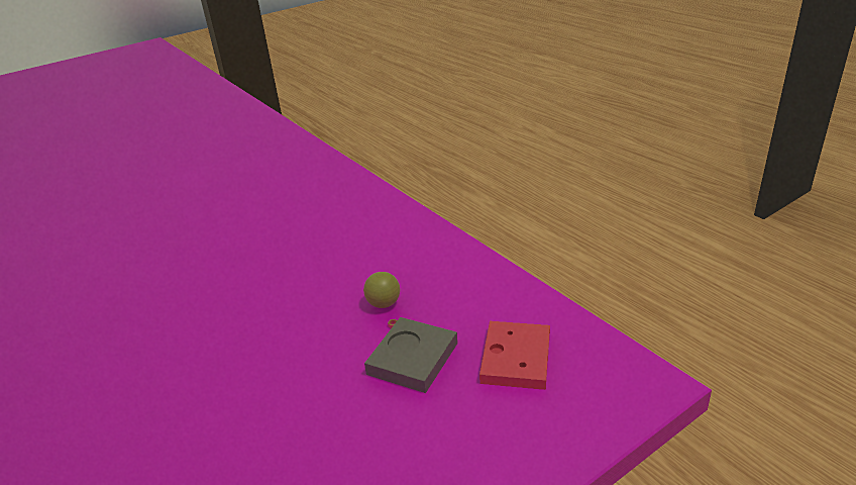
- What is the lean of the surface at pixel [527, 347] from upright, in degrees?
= 90
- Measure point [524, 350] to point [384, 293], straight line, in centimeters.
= 16.2
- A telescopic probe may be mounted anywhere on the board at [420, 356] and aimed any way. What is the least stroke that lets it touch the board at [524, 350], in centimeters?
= 3.0
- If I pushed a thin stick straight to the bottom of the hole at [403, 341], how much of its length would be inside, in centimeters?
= 0.4
